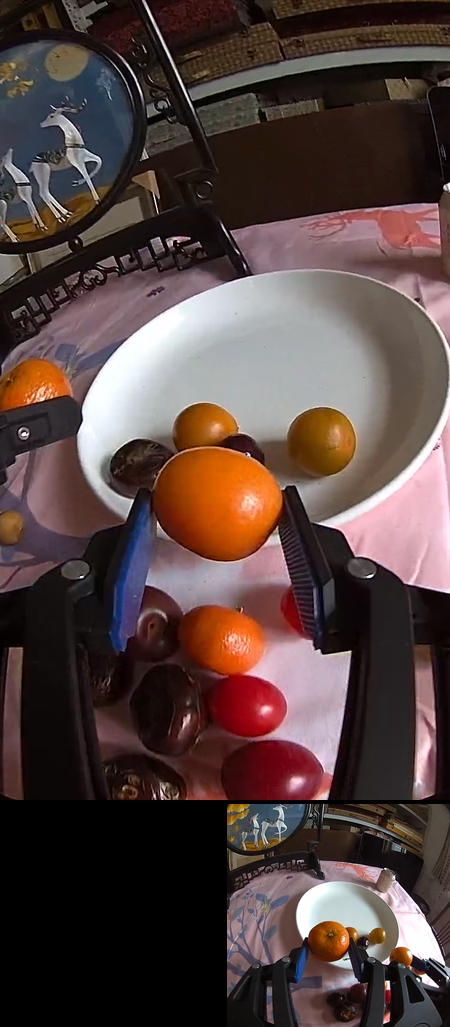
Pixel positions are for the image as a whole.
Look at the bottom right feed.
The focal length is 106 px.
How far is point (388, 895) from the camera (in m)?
0.38
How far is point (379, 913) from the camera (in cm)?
28.2
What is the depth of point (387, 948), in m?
0.20
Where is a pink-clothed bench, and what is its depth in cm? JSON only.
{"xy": [259, 915], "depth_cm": 23.4}
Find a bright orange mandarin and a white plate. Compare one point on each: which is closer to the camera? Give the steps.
Bright orange mandarin: pixel (328, 940), depth ≈ 9.6 cm
White plate: pixel (345, 900), depth ≈ 30.5 cm
Depths: 9.6 < 30.5
Closer: bright orange mandarin
